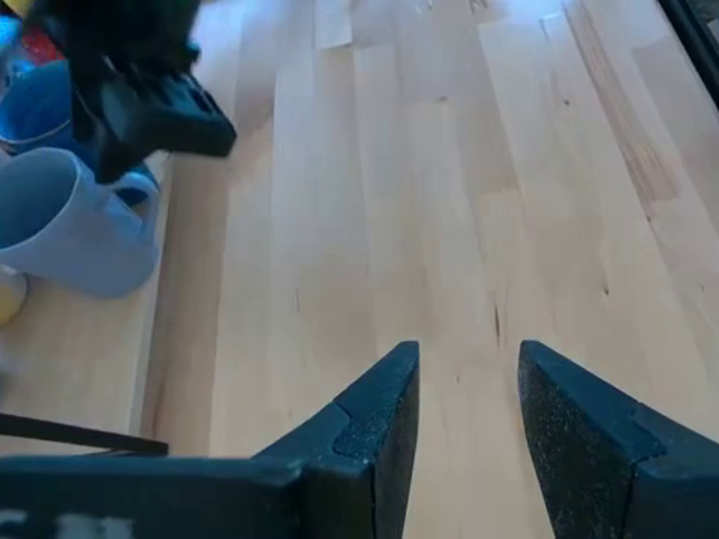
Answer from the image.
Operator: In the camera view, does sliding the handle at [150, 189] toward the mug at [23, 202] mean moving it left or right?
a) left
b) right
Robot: a) left
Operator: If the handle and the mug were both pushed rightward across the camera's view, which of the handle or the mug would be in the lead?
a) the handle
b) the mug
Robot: a) the handle
